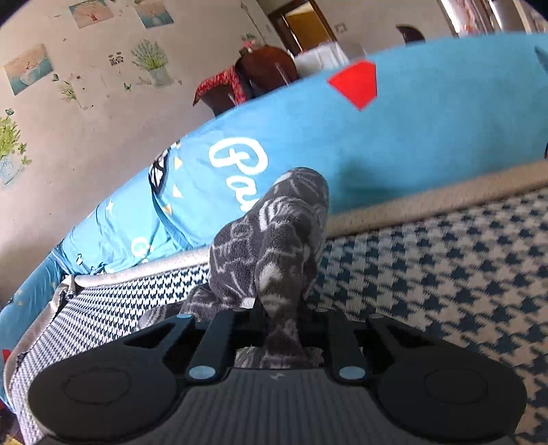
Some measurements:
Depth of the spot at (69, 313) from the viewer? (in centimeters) 51.7 cm
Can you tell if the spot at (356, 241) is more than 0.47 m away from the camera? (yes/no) No
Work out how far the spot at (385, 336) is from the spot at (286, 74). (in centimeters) 138.2 cm
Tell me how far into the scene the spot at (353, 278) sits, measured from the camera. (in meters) 0.210 m
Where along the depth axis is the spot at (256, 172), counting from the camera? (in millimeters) 312 mm
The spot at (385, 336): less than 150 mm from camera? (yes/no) Yes
